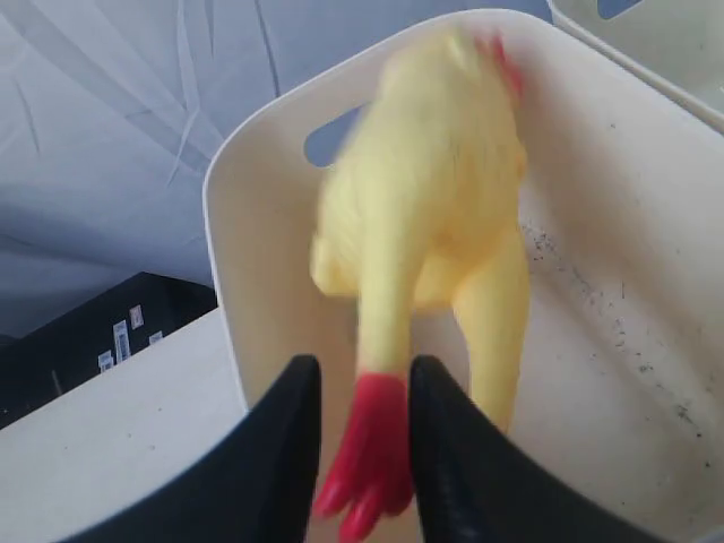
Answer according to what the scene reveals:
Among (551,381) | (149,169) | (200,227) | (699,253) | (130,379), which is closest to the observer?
(699,253)

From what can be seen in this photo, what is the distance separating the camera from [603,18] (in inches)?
12.89

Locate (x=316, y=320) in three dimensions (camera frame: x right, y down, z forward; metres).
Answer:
(-0.023, 0.038, 0.283)

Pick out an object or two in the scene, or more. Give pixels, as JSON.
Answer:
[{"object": "smaller rubber chicken", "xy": [431, 192]}]

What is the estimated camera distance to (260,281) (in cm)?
25.4

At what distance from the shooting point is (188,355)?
401mm

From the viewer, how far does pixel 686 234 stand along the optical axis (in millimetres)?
211

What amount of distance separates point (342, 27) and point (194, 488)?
438 millimetres

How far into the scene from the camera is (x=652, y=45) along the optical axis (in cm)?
34.6

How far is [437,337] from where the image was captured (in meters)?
0.340

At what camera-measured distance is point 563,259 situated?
338mm

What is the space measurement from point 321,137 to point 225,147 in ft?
0.212

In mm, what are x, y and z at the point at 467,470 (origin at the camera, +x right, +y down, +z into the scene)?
(15, 30, 76)

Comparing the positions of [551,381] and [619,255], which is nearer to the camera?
[619,255]

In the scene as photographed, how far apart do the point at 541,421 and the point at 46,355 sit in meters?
0.684

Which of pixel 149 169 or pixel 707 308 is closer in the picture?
pixel 707 308

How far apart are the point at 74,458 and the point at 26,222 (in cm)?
26.8

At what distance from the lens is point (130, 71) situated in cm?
43.2
